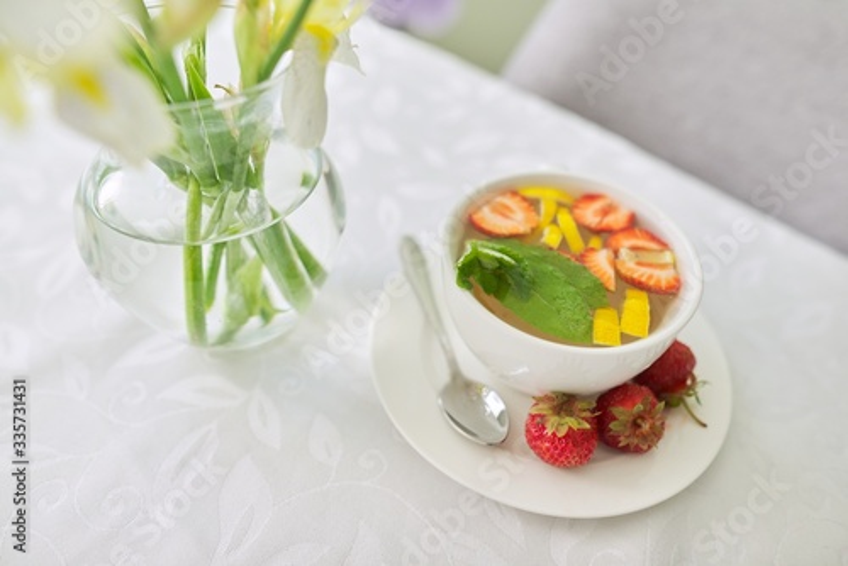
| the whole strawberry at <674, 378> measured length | 4 cm |
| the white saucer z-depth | 54 cm |
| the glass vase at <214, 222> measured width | 12 cm |
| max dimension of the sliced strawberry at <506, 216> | 3 cm |
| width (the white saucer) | 16 cm |
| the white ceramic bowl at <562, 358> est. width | 12 cm |
